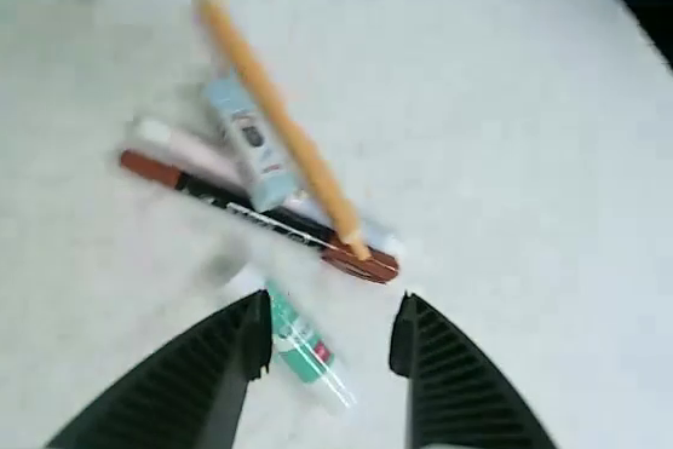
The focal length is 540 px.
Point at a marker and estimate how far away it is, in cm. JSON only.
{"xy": [380, 269], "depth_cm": 26.3}
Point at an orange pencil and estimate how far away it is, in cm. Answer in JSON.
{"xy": [318, 176], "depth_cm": 24.9}
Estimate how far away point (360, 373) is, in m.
0.27
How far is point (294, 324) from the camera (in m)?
0.24
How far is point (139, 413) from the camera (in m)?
0.09
